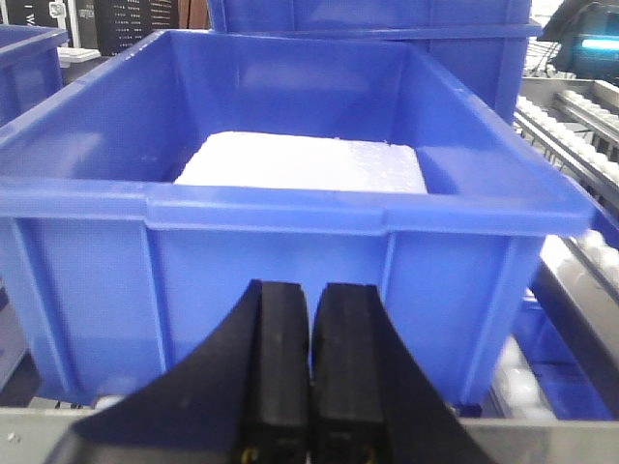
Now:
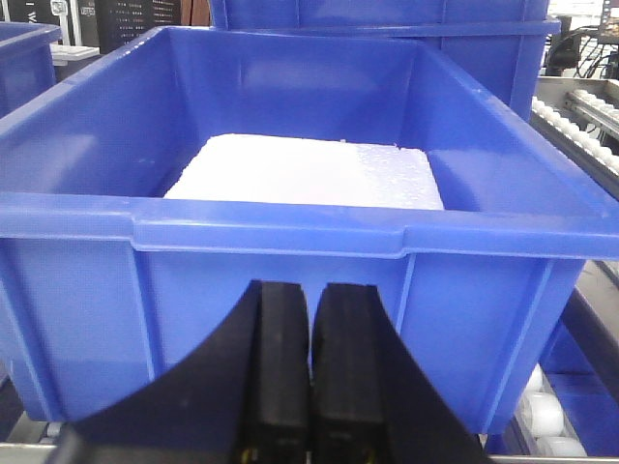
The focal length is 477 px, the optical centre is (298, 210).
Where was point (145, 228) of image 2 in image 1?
[157, 209]
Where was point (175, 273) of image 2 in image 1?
[182, 252]
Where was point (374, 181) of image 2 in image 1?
[365, 175]
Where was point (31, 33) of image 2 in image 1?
[39, 36]
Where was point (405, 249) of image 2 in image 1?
[386, 227]
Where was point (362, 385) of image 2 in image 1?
on the gripper
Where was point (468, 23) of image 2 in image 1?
[455, 26]
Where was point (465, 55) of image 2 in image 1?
[453, 57]
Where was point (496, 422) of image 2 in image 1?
[474, 391]
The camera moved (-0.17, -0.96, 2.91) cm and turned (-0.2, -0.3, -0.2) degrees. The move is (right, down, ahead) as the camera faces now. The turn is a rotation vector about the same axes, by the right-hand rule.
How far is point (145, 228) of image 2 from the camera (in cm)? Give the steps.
In image 1: (157, 209)
Lens distortion: small
Without the rotation = (157, 209) rotated by (0.2, 0.3, 0.2) degrees = (160, 207)
Parallax in y = 207 - 228 = -21 px
Pixels from centre = 207 - 210 = -3 px
Depth = (focal length * move down - pixels from centre * move ahead) / parallax = (477 * (-0.96) - (-3) * 2.91) / (-21) = (-457.92 - (-8.73)) / (-21) = -449.19 / (-21) = 21.4 cm
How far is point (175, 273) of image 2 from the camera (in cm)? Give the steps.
In image 1: (182, 252)
Lens distortion: small
Without the rotation = (182, 252) rotated by (0.2, 0.3, 0.2) degrees = (185, 250)
Parallax in y = 250 - 273 = -23 px
Pixels from centre = 250 - 210 = 40 px
Depth = (focal length * move down - pixels from centre * move ahead) / parallax = (477 * (-0.96) - 40 * 2.91) / (-23) = (-457.92 - 116.4) / (-23) = -574.32 / (-23) = 25.0 cm
